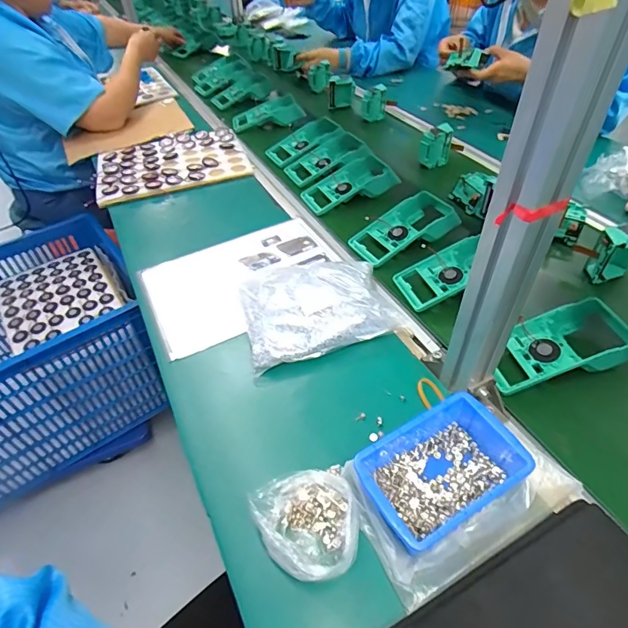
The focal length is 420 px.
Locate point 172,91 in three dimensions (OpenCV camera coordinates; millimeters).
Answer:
(-426, -673, 1277)

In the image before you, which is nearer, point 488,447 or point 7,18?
point 488,447

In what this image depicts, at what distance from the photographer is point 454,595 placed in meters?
0.351

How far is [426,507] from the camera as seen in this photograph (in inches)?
16.16

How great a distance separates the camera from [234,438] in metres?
0.509

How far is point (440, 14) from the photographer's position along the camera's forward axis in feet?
4.533

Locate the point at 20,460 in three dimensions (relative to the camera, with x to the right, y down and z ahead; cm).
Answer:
(-68.3, 34.1, 98.3)

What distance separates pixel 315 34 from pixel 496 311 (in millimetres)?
1940

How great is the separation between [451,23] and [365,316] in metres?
1.370

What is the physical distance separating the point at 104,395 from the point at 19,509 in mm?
421

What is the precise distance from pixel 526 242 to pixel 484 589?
11.24 inches

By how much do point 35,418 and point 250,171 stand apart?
2.415 ft

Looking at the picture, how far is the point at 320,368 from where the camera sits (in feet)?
1.788

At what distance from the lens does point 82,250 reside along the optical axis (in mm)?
1176

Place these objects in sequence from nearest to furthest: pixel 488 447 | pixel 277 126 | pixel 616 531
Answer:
pixel 616 531
pixel 488 447
pixel 277 126

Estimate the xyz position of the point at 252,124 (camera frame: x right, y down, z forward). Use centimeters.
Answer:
(-16.0, -49.4, 110.3)

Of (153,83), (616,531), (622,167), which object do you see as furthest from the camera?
(153,83)

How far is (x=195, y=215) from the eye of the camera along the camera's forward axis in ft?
2.806

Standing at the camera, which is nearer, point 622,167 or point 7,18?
point 622,167

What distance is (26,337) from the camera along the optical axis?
0.952 meters

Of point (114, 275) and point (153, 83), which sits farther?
point (153, 83)

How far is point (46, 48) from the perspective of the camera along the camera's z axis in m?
1.080

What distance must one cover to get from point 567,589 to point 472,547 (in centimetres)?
7.6
